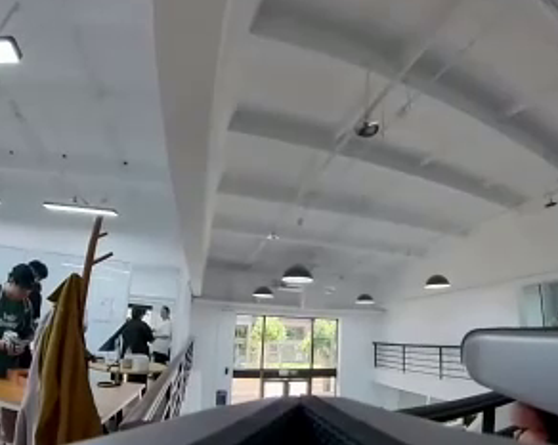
Q: How much farther than the spot at pixel (69, 346) is the spot at pixel (232, 128) from the camera?
A: 264 centimeters
Q: How much farther than the spot at pixel (130, 29) is the spot at pixel (117, 73) from the camera?
A: 47 centimeters
Q: How much farther than the spot at pixel (236, 31) is the spot at pixel (381, 216) from the camera?
A: 313 centimeters
Q: Say whether the spot at pixel (459, 239) is located less than 430 centimeters from the camera that shot this.
A: No
